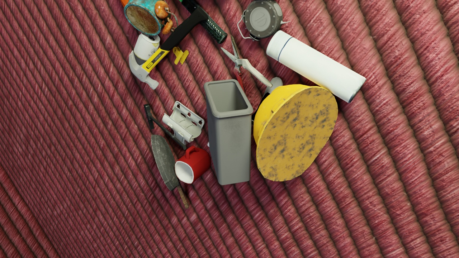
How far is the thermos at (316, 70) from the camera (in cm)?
76.1
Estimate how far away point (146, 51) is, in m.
0.992
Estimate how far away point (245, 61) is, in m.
0.869
